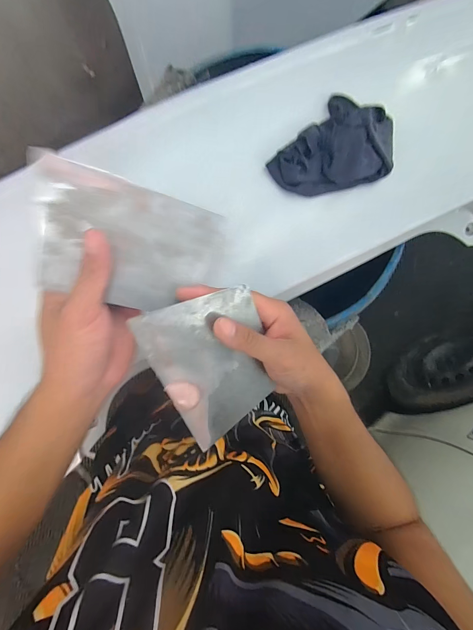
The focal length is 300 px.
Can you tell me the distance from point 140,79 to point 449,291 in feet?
4.834

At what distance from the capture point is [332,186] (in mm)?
379

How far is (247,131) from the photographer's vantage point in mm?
367

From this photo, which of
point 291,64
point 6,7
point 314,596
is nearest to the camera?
point 314,596

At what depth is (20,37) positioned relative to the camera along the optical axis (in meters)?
0.785

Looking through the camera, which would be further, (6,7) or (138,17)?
(6,7)

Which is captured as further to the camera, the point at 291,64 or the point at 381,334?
the point at 381,334

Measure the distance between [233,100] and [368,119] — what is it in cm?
16.5

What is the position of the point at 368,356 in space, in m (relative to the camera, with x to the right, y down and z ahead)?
(0.511, 0.163, 1.156)

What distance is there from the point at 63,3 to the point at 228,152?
0.913m

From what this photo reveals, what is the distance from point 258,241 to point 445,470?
2.587 feet

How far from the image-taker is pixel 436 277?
143.6cm

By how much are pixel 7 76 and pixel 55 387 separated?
104.3 centimetres

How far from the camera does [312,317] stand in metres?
0.539

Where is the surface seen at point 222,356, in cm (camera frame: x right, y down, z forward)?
(-1.2, 3.6, 26.0)

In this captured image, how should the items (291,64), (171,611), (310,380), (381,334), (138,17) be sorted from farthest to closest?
(381,334), (138,17), (291,64), (310,380), (171,611)

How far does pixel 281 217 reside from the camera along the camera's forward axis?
0.385m

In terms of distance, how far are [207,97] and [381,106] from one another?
0.226 m

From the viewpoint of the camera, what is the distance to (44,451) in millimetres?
245

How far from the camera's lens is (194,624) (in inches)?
7.11

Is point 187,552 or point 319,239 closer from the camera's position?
point 187,552

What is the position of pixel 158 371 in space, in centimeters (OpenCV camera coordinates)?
(-6.2, 4.5, 23.8)

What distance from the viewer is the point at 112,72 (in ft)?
3.328
